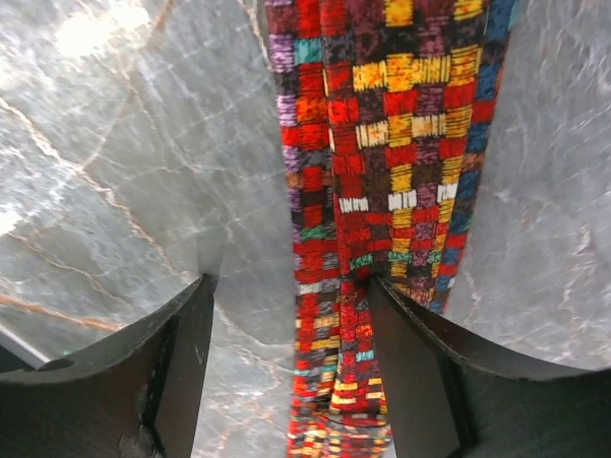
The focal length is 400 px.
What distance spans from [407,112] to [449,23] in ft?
0.071

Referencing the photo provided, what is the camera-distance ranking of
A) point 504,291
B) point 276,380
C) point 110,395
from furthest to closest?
point 276,380
point 504,291
point 110,395

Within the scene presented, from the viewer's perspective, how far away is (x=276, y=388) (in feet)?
0.691

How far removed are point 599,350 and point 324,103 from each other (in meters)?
0.195

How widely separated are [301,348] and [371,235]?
69 millimetres

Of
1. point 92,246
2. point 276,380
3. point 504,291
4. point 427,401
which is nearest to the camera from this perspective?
point 427,401

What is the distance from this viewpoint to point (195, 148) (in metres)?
0.110

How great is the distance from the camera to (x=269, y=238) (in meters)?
0.135

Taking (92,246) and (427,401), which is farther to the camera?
(92,246)

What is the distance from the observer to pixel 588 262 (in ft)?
0.497

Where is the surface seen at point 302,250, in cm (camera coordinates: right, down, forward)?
(-0.1, 0.7, 13.6)

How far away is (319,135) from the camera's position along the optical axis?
10.7cm

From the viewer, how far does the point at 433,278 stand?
14.8 cm

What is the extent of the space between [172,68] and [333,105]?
0.132 feet

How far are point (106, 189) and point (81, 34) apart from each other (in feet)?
0.147

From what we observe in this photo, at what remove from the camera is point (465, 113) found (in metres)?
0.104

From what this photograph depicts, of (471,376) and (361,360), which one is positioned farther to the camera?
(361,360)

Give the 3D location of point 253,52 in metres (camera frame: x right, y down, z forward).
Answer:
(-0.012, -0.042, 0.094)

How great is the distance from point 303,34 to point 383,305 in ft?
0.267

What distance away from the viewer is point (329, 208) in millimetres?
125

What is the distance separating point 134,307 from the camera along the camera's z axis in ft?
0.519

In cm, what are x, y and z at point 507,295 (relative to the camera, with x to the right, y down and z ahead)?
(8.3, 2.7, 16.3)

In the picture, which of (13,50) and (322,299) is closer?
(13,50)
